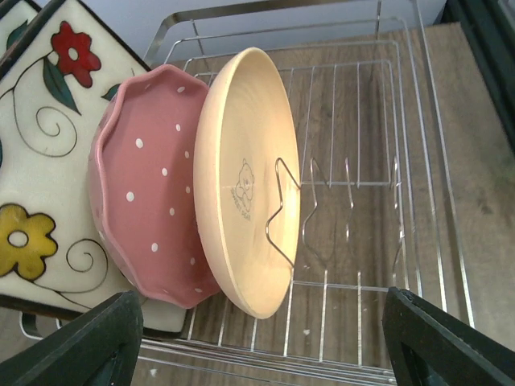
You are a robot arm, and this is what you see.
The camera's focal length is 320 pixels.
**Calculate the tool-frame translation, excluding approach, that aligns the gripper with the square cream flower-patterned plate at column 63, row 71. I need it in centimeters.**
14.3 left, 5.8 up

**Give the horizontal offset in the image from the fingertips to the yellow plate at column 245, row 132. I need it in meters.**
0.013 left

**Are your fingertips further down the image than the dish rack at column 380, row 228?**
yes

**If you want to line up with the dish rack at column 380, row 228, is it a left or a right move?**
right

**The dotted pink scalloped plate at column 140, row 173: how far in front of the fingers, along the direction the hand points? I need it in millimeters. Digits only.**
144

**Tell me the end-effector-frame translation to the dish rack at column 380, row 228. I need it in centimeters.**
12.3 right, 9.7 down, 21.0 forward

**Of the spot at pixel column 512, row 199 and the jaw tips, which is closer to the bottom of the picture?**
the jaw tips

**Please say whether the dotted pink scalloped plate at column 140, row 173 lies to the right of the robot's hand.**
no

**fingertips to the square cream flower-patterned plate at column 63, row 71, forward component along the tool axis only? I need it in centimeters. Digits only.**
17.0

